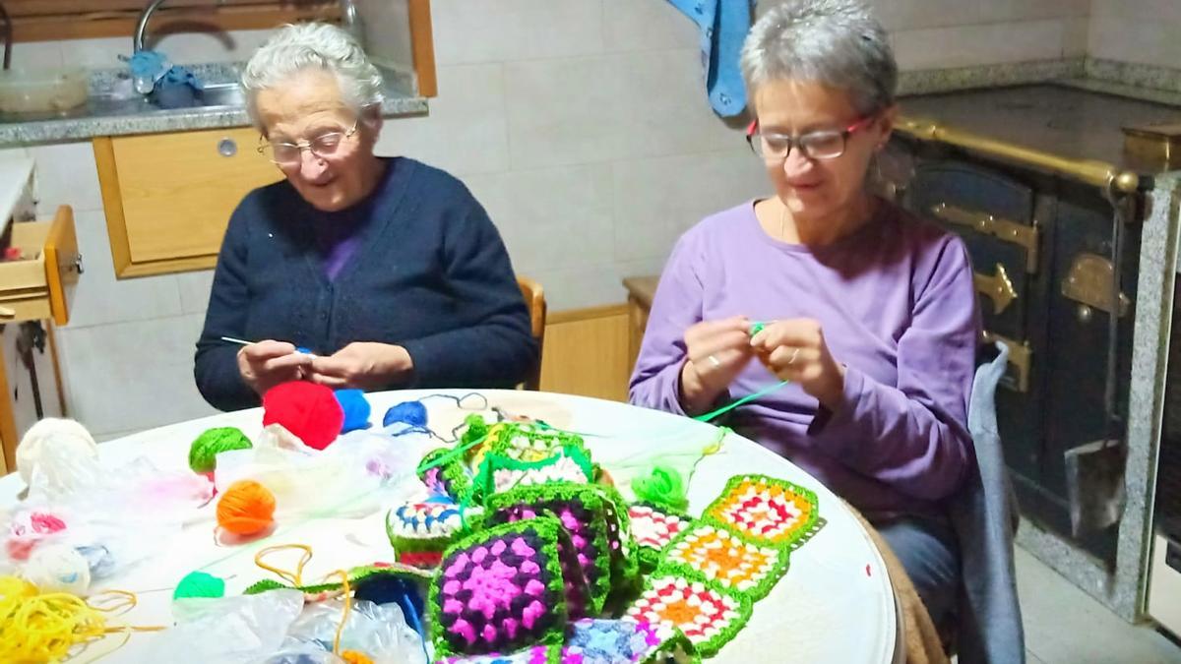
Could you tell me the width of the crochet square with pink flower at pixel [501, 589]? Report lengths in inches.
5.7 in.
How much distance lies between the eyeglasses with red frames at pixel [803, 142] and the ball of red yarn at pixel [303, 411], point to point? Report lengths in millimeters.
634 mm.
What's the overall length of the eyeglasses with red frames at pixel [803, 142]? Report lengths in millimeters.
140 mm.
